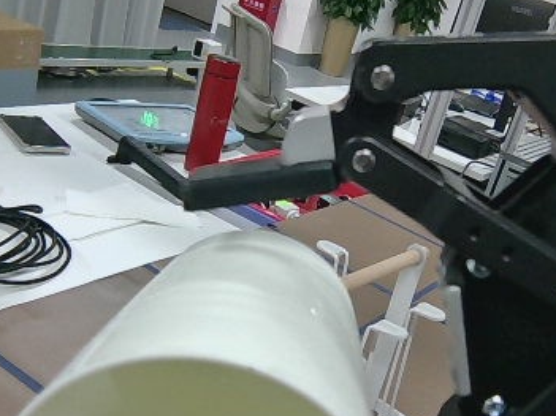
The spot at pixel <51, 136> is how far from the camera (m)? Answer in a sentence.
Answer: I'd estimate 1.36 m.
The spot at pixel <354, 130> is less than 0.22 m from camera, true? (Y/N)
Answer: Y.
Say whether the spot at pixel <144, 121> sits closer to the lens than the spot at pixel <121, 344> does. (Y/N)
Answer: N.
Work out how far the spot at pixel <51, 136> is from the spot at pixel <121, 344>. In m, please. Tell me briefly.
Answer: About 1.28 m apart.
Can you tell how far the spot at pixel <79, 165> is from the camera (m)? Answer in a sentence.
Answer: It's about 1.29 m away.
